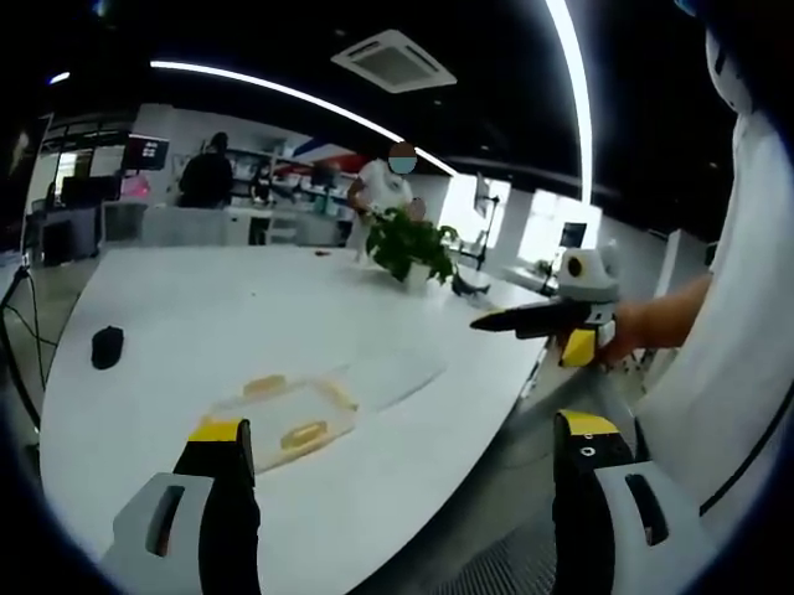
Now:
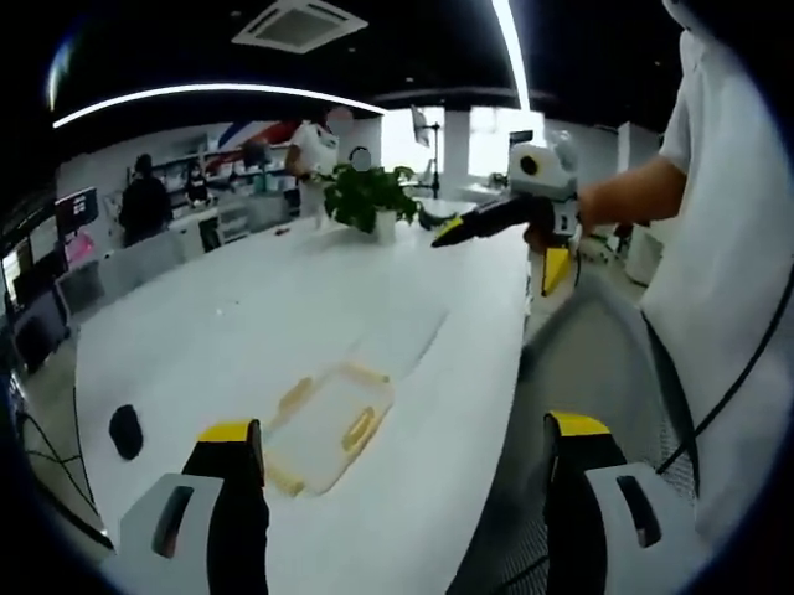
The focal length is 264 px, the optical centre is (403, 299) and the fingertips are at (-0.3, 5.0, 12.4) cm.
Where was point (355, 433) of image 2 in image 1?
[299, 437]
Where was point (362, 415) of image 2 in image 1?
[312, 425]
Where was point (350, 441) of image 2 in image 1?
[290, 442]
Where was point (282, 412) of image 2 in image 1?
[246, 394]
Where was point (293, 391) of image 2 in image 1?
[263, 380]
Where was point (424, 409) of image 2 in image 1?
[379, 446]
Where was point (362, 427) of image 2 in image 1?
[309, 435]
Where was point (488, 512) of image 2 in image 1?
[410, 552]
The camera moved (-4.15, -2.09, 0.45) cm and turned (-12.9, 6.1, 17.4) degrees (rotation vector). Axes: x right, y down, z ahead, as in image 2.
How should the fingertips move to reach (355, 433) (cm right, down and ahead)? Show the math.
Same point in image 1: (299, 437)
Lens distortion: significant, but it mostly cancels in the depth
Corrected for the turn = (299, 437) rotated by (12.9, -6.1, -17.4) degrees = (313, 399)
Shift in x = 313 - 355 = -42 px
Pixels from centre = 313 - 403 = -90 px
Depth = (focal length · move right - pixels from centre · move ahead) / shift = (264 · (-4.15) - (-90) · 0.45) / (-42) = (-1095.6 - (-40.5)) / (-42) = -1055.1 / (-42) = 25.1 cm
Right of the camera ≈ -5.1 cm
Down from the camera ≈ 14.2 cm
From the fingertips = (right, down, depth) - fingertips = (-5.1, 14.2, 25.1) - (-0.3, 5.0, 12.4) = (-4.8, 9.2, 12.7) cm
Would the fingertips close on that exact spot? no
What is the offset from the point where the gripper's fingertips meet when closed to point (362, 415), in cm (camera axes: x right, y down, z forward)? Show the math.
Same point in image 1: (312, 425)
Lens distortion: significant, but it mostly cancels in the depth
Corrected for the turn = (312, 425) rotated by (12.9, -6.1, -17.4) degrees = (321, 385)
Shift in x = 321 - 362 = -41 px
Pixels from centre = 321 - 403 = -82 px
Depth = (focal length · move right - pixels from centre · move ahead) / shift = (264 · (-4.15) - (-82) · 0.45) / (-41) = (-1095.6 - (-36.9)) / (-41) = -1058.7 / (-41) = 25.8 cm
Right of the camera ≈ -4.3 cm
Down from the camera ≈ 12.4 cm
From the fingertips = (right, down, depth) - fingertips = (-4.3, 12.4, 25.8) - (-0.3, 5.0, 12.4) = (-4.0, 7.4, 13.4) cm
Would the fingertips close on that exact spot? no
